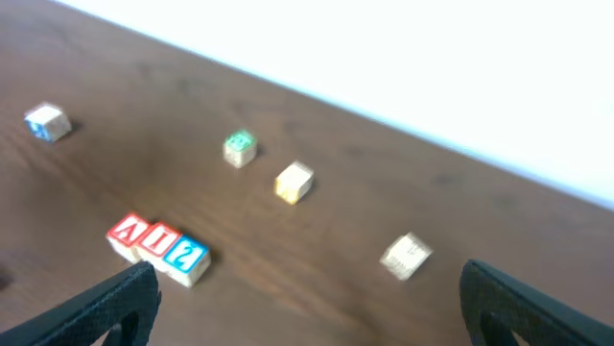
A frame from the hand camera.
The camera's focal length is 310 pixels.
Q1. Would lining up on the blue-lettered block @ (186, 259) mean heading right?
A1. no

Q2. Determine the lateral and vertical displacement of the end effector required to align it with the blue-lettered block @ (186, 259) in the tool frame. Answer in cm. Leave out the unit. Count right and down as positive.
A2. -10.8, 11.9

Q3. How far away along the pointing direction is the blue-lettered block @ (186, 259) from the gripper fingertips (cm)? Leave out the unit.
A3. 15.2

